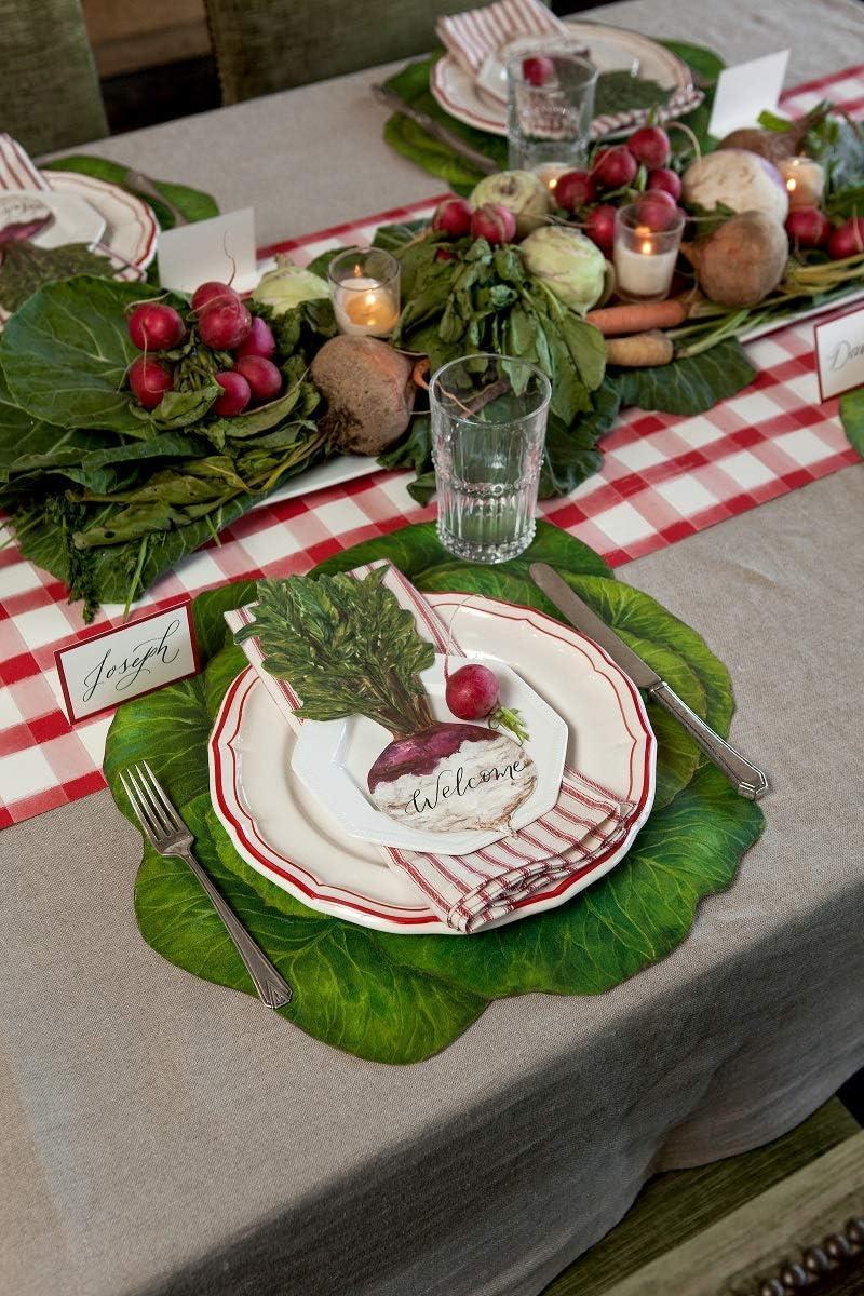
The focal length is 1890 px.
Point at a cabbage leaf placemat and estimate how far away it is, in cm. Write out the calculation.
Pixel: (442, 968)
Edge pixels: (136, 890), (758, 808)
Size in pixels = sqrt((758 - 136)**2 + (890 - 808)**2) = 627 px
Physical size ~ 34.0 cm
Depth = focal length * physical size / size in pixels = 1890 * 34.0 / 627 = 102.5 cm
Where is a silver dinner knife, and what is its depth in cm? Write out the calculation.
Pixel: (651, 682)
Edge pixels: (532, 565), (764, 793)
Size in pixels = sqrt((764 - 532)**2 + (793 - 565)**2) = 325 px
Physical size ~ 19.4 cm
Depth = focal length * physical size / size in pixels = 1890 * 19.4 / 325 = 112.8 cm
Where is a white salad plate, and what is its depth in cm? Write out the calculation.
Pixel: (361, 866)
Edge pixels: (232, 835), (640, 699)
Size in pixels = sqrt((640 - 232)**2 + (835 - 699)**2) = 430 px
Physical size ~ 24.0 cm
Depth = focal length * physical size / size in pixels = 1890 * 24.0 / 430 = 105.5 cm
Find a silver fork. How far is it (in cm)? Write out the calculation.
Pixel: (180, 847)
Edge pixels: (129, 766), (284, 1004)
Size in pixels = sqrt((284 - 129)**2 + (1004 - 766)**2) = 284 px
Physical size ~ 15.8 cm
Depth = focal length * physical size / size in pixels = 1890 * 15.8 / 284 = 105.1 cm
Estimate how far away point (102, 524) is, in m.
1.235
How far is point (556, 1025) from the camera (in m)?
0.981
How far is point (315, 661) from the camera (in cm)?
110.1
